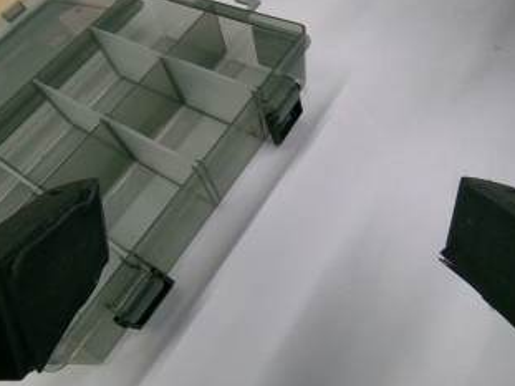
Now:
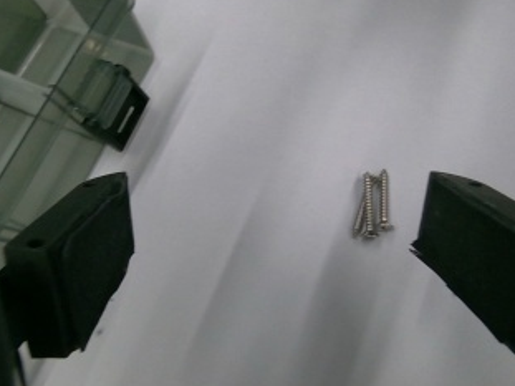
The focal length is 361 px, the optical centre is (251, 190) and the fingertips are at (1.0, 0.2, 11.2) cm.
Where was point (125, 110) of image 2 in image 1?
[287, 116]
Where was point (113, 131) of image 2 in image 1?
[278, 129]
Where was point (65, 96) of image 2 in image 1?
[262, 96]
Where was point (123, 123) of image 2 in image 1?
[283, 125]
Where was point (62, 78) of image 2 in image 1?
[264, 82]
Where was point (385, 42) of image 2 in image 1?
[489, 91]
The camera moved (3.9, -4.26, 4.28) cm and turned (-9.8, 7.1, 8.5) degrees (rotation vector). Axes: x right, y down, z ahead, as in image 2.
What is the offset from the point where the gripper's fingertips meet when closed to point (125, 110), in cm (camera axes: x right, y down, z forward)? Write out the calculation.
In image 1: (287, 116)
Lens distortion: small
Without the rotation = (287, 116) rotated by (9.8, -7.1, -8.5) degrees = (226, 48)
Parallax in x = 226 − 125 = 101 px
Pixels from centre = 226 − 251 = -25 px
Depth = (focal length × move right − pixels from centre × move ahead) / parallax = (361 × 3.9 − (-25) × 4.28) / 101 = (1407.9 − (-107)) / 101 = 1514.9 / 101 = 15.0 cm
Right of the camera = (x − centre x) × depth / focal length = (125 − 251) × 15.0 / 361 = -5.2 cm
Down from the camera = (y − centre y) × depth / focal length = (110 − 190) × 15.0 / 361 = -3.3 cm
Offset = (right, down, depth) − fingertips = (-5.2, -3.3, 15.0) − (1.0, 0.2, 11.2) = (-6.2, -3.5, 3.8) cm
If I closed now, would that point be between the fingertips? no
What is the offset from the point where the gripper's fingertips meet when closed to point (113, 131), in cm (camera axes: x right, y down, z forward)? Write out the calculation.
In image 1: (278, 129)
Lens distortion: small
Without the rotation = (278, 129) rotated by (9.8, -7.1, -8.5) degrees = (219, 63)
Parallax in x = 219 − 113 = 106 px
Pixels from centre = 219 − 251 = -32 px
Depth = (focal length × move right − pixels from centre × move ahead) / parallax = (361 × 3.9 − (-32) × 4.28) / 106 = (1407.9 − (-136.96)) / 106 = 1544.86 / 106 = 14.6 cm
Right of the camera = (x − centre x) × depth / focal length = (113 − 251) × 14.6 / 361 = -5.6 cm
Down from the camera = (y − centre y) × depth / focal length = (131 − 190) × 14.6 / 361 = -2.4 cm
Offset = (right, down, depth) − fingertips = (-5.6, -2.4, 14.6) − (1.0, 0.2, 11.2) = (-6.6, -2.6, 3.4) cm
If I closed now, would that point be between the fingertips? no
